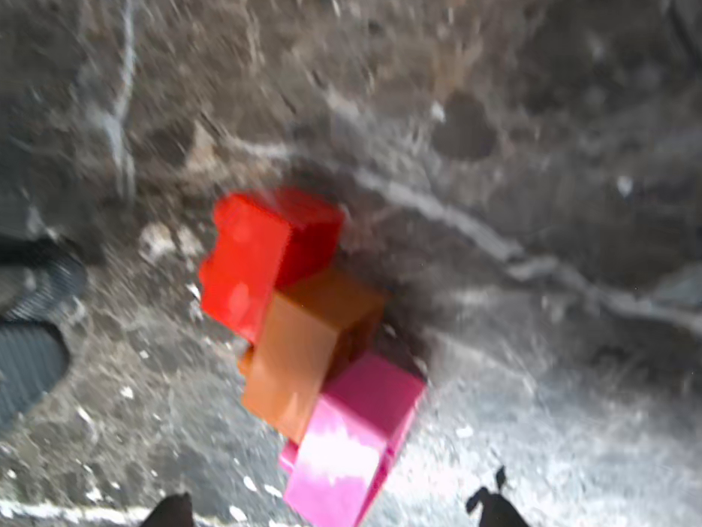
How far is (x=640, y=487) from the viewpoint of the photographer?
128 mm

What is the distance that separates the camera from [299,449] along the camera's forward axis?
0.13m

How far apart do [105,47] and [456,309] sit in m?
0.15

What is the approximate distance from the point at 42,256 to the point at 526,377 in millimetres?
162

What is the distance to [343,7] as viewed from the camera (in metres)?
0.14

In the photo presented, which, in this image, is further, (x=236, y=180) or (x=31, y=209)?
(x=31, y=209)

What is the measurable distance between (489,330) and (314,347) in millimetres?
48

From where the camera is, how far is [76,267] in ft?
0.60

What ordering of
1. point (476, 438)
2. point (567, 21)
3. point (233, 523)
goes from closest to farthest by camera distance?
point (567, 21) < point (476, 438) < point (233, 523)

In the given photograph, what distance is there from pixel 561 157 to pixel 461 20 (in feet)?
0.13

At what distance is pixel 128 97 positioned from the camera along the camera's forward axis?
0.17 m

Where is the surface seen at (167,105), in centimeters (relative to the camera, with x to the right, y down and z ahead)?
(-6.3, -5.0, 16.6)

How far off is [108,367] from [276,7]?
0.14 meters

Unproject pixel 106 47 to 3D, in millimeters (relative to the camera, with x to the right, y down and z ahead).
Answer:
(-88, -72, 173)

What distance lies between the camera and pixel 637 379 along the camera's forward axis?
12.4 centimetres

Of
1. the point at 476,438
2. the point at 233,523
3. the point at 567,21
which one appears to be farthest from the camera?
the point at 233,523

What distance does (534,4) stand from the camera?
11.8 centimetres

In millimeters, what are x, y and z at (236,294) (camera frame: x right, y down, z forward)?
(-29, 7, 127)

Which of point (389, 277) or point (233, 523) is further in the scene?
point (233, 523)

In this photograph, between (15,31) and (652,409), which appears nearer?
(652,409)

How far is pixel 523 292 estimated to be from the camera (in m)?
0.13

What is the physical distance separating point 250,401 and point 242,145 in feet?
0.24

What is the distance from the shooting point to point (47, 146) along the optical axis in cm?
19.3
